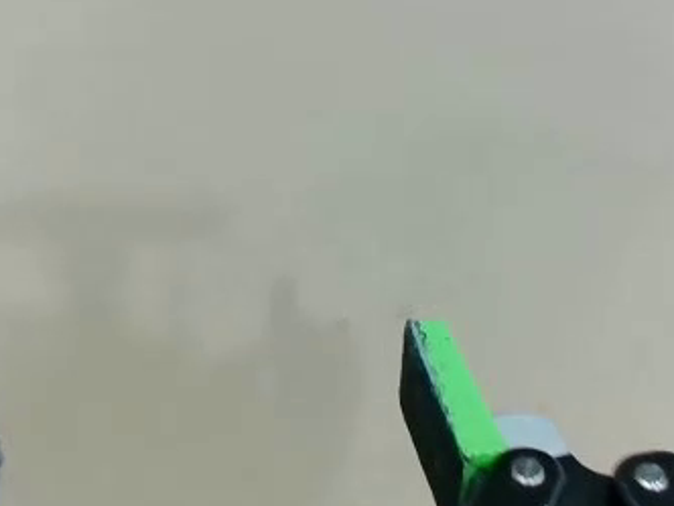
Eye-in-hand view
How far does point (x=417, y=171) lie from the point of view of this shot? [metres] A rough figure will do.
0.27 m
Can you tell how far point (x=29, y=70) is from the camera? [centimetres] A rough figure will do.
24 cm
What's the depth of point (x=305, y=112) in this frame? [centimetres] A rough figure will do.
26 cm
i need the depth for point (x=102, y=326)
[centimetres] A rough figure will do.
24 cm
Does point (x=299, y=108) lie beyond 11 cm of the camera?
yes
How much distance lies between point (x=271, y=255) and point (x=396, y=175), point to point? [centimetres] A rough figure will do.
5 cm
